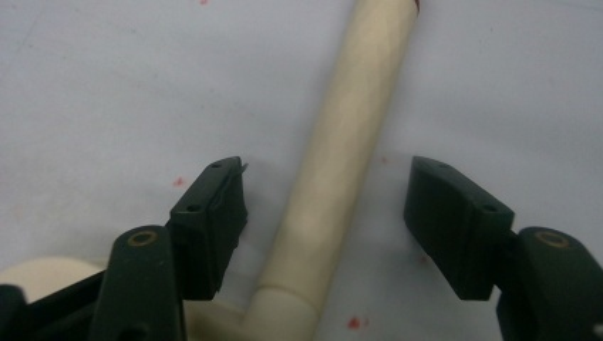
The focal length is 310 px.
Which of the handle at pixel (342, 142) and the surface at (100, 34) is at the front, depth-wise?

The handle at pixel (342, 142) is nearer.

Tell me the distance between the camera and the surface at (415, 145).

Depth: 4.5 inches.

How far into the scene is the surface at (407, 50), counting from the camera?

Looks like 5.0 inches.

i need the depth for the surface at (576, 122)

The surface at (576, 122) sits about 4.6 inches away.

Are the camera and the surface at (84, 107) more than 7 inches apart?

No.

the depth at the surface at (515, 63)?

Its depth is about 4.9 inches.

